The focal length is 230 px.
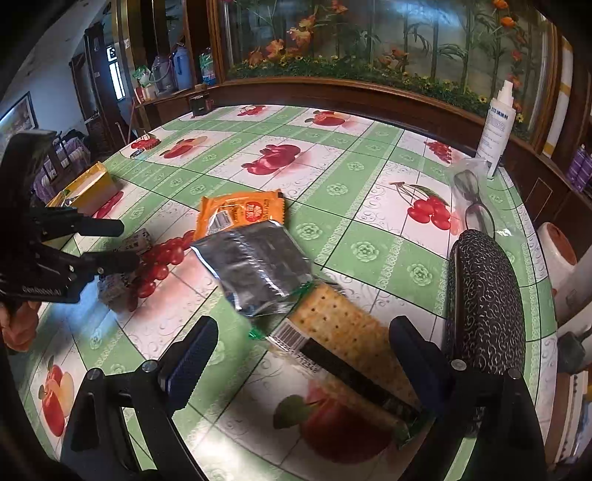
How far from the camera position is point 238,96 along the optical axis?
1.11 meters

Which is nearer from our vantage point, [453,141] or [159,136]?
[159,136]

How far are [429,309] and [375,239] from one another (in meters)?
0.07

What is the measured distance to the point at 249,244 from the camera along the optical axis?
157 millimetres

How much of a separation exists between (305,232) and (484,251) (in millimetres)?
149

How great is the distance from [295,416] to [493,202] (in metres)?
0.28

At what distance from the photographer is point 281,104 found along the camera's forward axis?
1.05 metres

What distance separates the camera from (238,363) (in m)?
0.13

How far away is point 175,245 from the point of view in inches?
7.46

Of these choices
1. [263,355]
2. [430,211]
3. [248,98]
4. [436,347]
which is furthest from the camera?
[248,98]

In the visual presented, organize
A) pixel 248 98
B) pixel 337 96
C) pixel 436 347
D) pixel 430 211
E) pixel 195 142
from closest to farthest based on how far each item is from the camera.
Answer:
pixel 436 347, pixel 430 211, pixel 195 142, pixel 337 96, pixel 248 98

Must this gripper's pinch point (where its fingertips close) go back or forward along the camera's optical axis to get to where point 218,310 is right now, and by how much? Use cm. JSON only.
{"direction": "forward", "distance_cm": 2.2}

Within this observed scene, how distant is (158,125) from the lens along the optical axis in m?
1.59

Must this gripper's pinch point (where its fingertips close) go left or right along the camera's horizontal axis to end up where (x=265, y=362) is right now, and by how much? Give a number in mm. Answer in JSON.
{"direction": "left", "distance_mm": 23}

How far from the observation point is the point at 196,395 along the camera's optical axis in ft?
0.37

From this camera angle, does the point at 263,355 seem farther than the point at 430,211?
No

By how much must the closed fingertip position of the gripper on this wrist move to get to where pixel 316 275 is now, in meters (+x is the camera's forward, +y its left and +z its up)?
(0.037, -0.009, 0.021)

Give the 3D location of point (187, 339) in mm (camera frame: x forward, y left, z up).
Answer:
(84, 49, -36)

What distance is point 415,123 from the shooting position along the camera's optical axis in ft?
2.69

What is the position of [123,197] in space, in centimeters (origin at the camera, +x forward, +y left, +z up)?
(26.0, 27.3, 8.9)

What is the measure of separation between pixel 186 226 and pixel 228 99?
4.564 ft

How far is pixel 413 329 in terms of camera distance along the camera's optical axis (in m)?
0.09

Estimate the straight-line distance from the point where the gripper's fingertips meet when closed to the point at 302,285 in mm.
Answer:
19

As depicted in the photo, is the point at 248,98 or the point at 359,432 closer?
the point at 359,432

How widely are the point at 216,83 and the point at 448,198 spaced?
1.54 m

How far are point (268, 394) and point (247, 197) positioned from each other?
15.9 centimetres

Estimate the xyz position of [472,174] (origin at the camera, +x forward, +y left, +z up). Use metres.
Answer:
(0.221, -0.221, 0.105)
